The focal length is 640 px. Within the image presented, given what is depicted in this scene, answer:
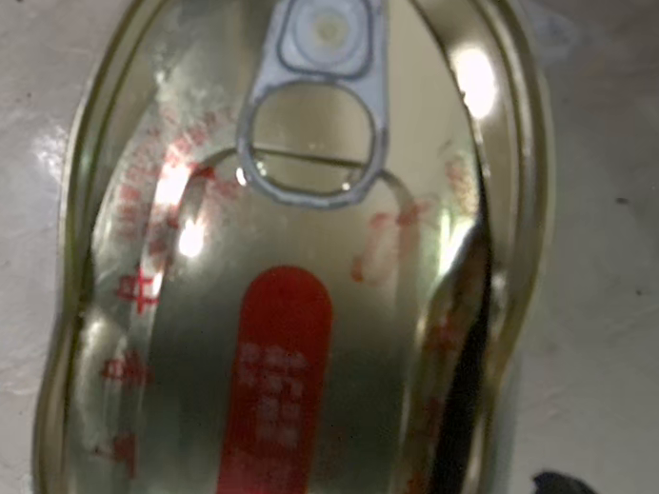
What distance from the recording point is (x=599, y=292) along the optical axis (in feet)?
0.47

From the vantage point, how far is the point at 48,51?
0.407 feet

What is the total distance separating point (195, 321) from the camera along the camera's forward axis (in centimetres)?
9.8

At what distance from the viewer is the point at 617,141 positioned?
0.449ft

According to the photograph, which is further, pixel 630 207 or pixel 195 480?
pixel 630 207

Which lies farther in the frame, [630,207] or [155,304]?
[630,207]

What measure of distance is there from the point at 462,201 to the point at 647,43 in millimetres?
63

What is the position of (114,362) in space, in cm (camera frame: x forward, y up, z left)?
(9.8, -1.6, 3.4)

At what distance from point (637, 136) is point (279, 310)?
8.4 cm

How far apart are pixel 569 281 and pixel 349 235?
0.216ft

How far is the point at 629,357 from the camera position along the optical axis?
14.8 cm

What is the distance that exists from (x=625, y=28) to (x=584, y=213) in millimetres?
35

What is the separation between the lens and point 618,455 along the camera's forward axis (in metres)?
0.15

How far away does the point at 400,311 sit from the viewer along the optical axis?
99 mm

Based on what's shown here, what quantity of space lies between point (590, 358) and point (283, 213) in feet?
0.27

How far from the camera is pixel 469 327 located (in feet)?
0.33

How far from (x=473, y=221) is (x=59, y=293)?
0.296ft

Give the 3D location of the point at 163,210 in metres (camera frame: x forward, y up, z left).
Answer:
(0.095, 0.005, 0.026)

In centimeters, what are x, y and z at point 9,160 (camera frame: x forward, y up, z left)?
(12.9, 1.7, 7.0)

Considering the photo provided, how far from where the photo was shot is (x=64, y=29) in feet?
0.41
